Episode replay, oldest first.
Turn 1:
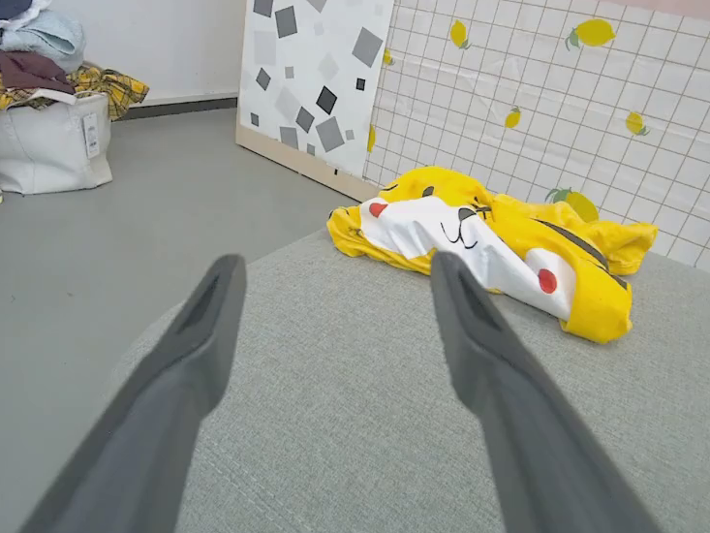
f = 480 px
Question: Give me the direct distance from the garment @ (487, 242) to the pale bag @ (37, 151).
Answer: 114.1 centimetres

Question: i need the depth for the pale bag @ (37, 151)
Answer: 106.7 centimetres

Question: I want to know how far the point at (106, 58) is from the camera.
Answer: 149.7 centimetres

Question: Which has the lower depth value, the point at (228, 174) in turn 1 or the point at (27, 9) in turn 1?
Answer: the point at (27, 9) in turn 1

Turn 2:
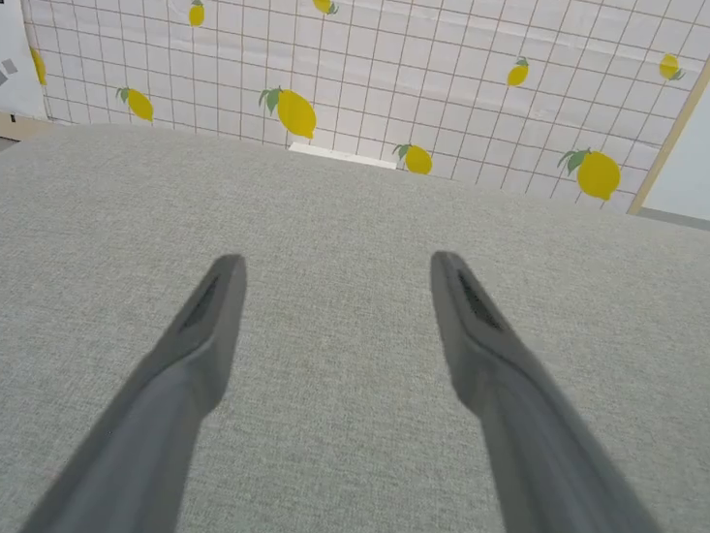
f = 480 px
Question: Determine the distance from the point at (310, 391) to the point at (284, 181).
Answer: 19.9 centimetres

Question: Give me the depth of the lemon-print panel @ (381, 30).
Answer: 79.6 centimetres

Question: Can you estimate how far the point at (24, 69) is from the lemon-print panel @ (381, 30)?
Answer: 75.3 centimetres

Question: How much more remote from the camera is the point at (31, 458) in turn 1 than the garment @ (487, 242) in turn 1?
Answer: 24.4 centimetres

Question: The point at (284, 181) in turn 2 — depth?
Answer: 36.8 centimetres

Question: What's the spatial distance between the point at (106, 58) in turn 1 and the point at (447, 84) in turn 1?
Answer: 116.1 centimetres

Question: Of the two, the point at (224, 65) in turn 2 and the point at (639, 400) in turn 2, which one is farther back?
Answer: the point at (224, 65) in turn 2

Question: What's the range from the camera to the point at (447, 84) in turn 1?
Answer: 111.5 centimetres

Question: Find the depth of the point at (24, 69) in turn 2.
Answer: 91.4 centimetres

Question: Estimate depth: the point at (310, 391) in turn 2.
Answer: 21.6 centimetres

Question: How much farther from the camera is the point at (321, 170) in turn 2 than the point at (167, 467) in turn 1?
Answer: 33.4 centimetres

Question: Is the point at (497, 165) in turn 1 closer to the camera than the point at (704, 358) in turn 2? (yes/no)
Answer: no

